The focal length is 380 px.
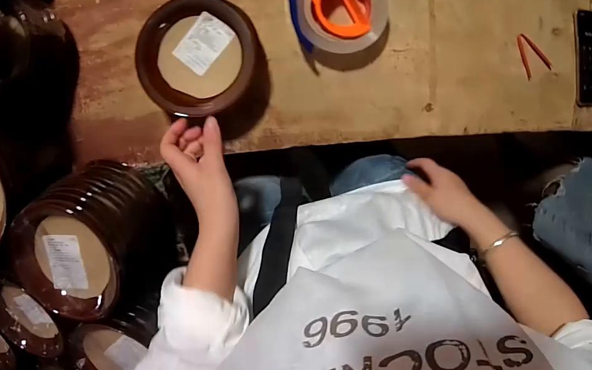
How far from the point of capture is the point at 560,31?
18.48 inches

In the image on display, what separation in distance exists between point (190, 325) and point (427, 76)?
43.1 centimetres

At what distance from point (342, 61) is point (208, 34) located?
17.8cm

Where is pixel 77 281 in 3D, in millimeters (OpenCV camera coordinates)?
(-259, 113, 388)

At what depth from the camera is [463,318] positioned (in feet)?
0.697

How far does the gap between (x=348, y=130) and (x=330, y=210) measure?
0.126m

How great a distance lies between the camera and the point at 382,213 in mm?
433

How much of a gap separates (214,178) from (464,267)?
269mm

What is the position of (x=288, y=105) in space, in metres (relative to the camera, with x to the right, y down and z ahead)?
(-0.011, -0.107, 0.511)

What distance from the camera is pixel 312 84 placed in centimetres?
50.1

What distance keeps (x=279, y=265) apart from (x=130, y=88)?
326 millimetres

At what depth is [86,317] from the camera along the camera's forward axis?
358 millimetres

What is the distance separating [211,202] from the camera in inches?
14.54

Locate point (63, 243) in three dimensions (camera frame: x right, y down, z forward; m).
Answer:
(-0.267, 0.065, 0.376)

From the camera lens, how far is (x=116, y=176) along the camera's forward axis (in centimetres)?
44.0

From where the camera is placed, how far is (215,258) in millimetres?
368

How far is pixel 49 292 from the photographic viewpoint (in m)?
0.358
